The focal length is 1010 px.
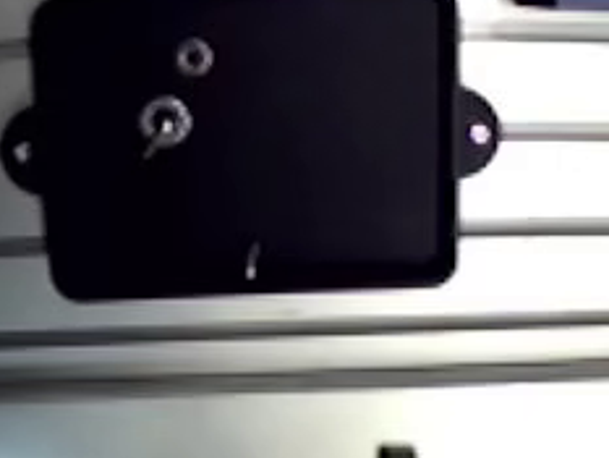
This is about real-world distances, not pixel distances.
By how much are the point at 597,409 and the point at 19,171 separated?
0.325m

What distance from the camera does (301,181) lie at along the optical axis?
0.488m

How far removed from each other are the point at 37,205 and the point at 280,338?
0.142 metres

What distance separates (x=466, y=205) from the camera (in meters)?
0.502

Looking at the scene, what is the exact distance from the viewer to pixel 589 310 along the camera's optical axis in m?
0.517

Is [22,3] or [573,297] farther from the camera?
[573,297]

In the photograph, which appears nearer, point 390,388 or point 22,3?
point 22,3

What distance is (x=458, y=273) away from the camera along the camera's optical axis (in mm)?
509

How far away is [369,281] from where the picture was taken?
0.493 meters

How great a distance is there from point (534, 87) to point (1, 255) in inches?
11.08

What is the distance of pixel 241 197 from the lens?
1.603 ft

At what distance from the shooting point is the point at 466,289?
1.678ft

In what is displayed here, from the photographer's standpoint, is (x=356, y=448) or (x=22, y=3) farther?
(x=356, y=448)

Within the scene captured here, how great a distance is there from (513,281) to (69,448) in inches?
9.78

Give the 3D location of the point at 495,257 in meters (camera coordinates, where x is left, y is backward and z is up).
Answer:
(-0.098, -0.509, -0.014)

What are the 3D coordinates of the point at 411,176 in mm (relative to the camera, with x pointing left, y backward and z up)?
(-52, -490, 26)

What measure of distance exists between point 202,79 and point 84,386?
16.9 centimetres

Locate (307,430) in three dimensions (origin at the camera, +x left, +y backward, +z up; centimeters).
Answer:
(-0.1, -51.5, -10.4)

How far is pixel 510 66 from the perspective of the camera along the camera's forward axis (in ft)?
1.594

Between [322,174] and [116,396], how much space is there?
155 mm

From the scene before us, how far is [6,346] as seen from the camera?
1.671 ft
